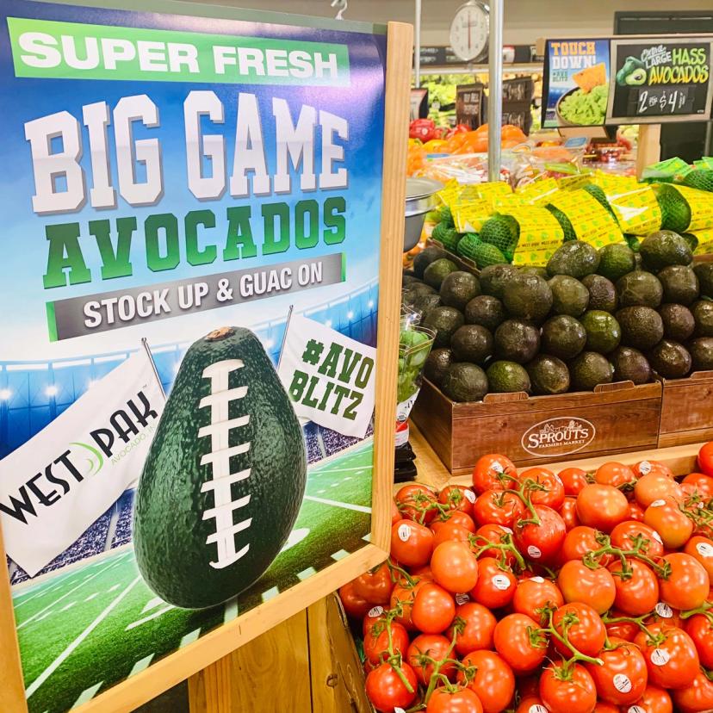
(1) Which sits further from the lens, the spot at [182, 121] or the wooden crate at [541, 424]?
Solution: The wooden crate at [541, 424]
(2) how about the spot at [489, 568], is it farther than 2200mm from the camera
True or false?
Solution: False
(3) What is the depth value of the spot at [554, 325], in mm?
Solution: 1799mm
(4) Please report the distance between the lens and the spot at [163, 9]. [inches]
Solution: 37.1in
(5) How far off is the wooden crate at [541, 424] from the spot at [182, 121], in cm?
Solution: 98.8cm
